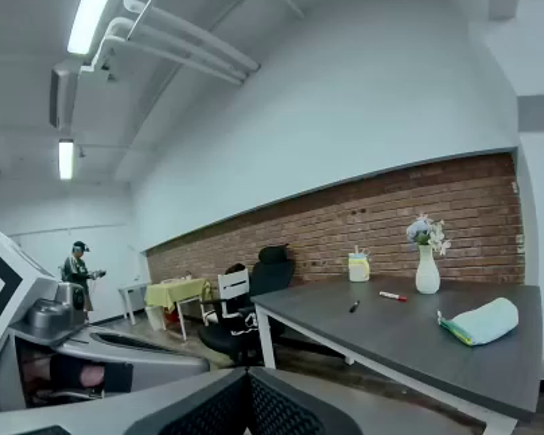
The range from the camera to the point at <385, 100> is 1.3 meters.
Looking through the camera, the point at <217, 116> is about 2.3 meters away.
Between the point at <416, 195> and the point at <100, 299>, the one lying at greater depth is the point at <100, 299>.
